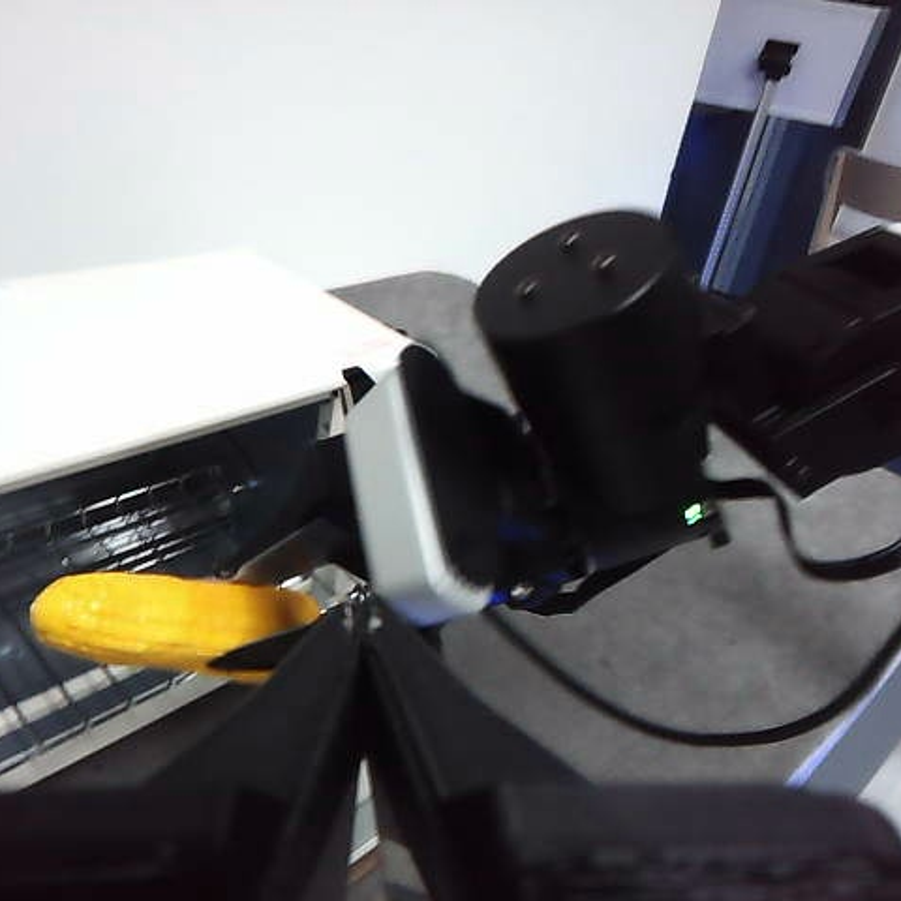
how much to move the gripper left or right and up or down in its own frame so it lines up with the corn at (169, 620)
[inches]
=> Left by 2.5 inches, then down by 3.0 inches.
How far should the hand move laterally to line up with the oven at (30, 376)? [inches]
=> Left by 6.4 inches.
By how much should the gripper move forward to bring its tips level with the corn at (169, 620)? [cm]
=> 13.3 centimetres.
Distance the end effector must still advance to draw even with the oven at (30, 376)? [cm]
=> 30.0 centimetres.
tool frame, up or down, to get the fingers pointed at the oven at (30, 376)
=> Down.
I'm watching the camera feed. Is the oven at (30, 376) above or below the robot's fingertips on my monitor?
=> Above.
